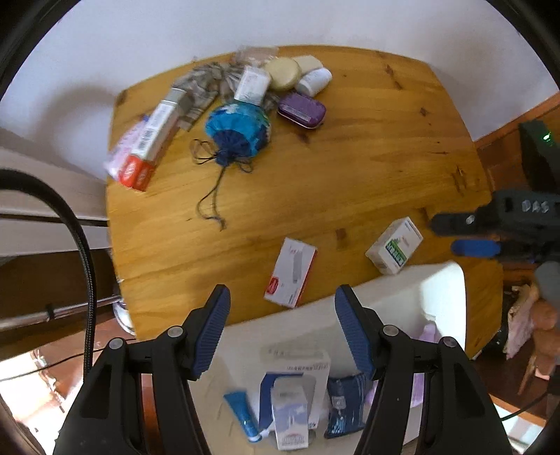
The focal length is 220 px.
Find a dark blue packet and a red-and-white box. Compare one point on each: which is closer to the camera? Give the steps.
Dark blue packet: pixel (345, 410), depth ≈ 19.2 cm
Red-and-white box: pixel (291, 273), depth ≈ 23.3 cm
Compare the depths: 19.2 < 23.3
Answer: dark blue packet
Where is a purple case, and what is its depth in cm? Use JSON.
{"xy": [301, 110], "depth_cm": 22.9}
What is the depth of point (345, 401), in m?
0.195
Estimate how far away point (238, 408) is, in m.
0.199
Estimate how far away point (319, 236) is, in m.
0.239
